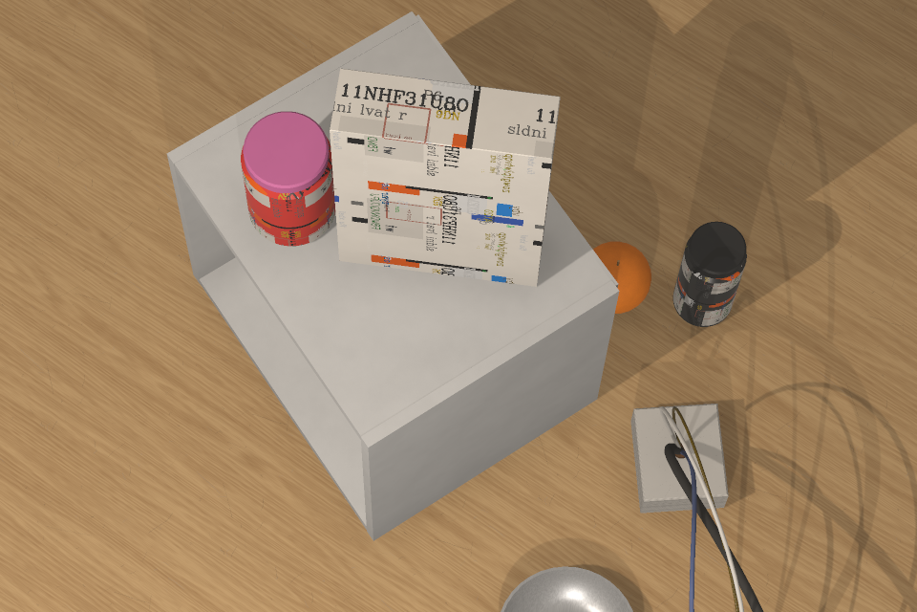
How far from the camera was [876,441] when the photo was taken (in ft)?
8.574

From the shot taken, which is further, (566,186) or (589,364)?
(566,186)

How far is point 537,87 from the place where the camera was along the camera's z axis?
9.061 feet

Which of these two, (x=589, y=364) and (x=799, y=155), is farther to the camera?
(x=799, y=155)

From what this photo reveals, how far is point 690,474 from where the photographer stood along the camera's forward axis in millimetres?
2549

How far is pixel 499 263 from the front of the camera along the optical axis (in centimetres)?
229.9

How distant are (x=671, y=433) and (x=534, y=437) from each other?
16.5 centimetres

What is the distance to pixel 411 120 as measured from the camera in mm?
2086

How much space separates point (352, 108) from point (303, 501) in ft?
2.033

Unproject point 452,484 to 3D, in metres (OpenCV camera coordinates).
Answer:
(-0.006, 0.186, 2.562)

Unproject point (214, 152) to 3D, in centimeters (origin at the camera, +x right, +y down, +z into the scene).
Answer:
(-23.7, -14.9, 238.7)

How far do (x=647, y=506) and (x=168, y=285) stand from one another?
0.571 m

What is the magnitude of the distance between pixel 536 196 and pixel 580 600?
22.01 inches

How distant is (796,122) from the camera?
2.751 m

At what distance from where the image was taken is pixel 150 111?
274.3 cm

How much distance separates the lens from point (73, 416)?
2609 millimetres
